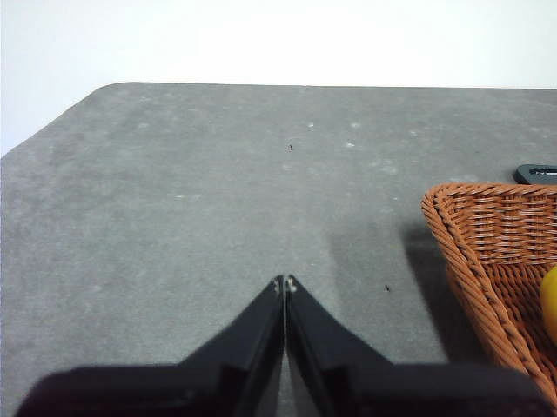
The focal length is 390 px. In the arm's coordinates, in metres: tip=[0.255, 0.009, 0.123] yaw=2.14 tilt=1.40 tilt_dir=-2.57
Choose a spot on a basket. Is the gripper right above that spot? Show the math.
Basket: pixel (488, 234)
Going straight down, the gripper lands: below the picture
Gap right in the picture ≈ 0.157 m
Gap up in the picture ≈ 0.153 m
Picture right, in the arm's axes = (cos(yaw), sin(yaw)) = (cos(2.14), sin(2.14)) = (-0.539, 0.842)
Picture up, in the arm's axes = (-sin(yaw), cos(yaw)) = (-0.842, -0.539)
Move = gap right · picture right + gap up · picture up = 0.157 · (-0.539, 0.842) + 0.153 · (-0.842, -0.539) = (-0.213, 0.050) m
Goal = tip + move = (0.255, 0.009) + (-0.213, 0.050) = (0.042, 0.059) m
Length of the move = √((-0.213)² + 0.050²) = 0.219 m
Lined up (within 0.02 m)? 0.219 ≥ 0.02, so no
